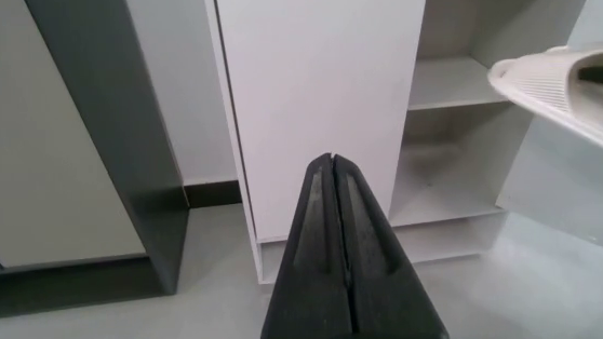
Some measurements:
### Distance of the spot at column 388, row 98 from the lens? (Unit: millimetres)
~504 mm

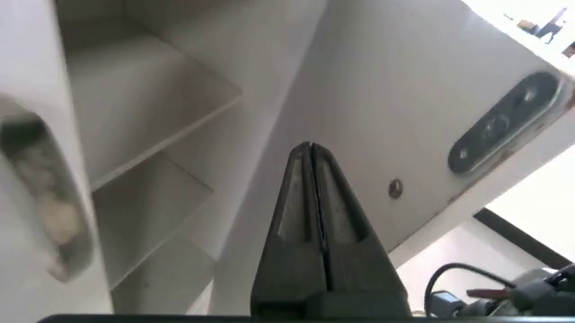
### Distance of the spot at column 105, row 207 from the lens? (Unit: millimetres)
~492 mm

